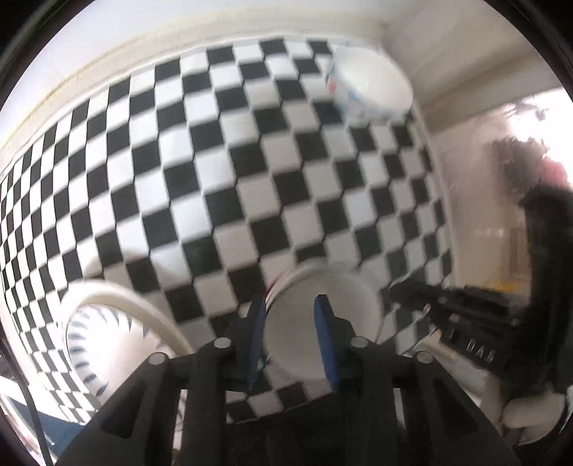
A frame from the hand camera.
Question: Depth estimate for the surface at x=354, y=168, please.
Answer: Approximately 10.1 inches

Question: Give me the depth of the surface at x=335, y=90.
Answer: Approximately 9.0 inches

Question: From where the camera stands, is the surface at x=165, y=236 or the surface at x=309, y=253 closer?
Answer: The surface at x=165, y=236

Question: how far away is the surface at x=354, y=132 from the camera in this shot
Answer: Approximately 10.0 inches

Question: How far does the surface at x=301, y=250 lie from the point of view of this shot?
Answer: Approximately 9.7 inches

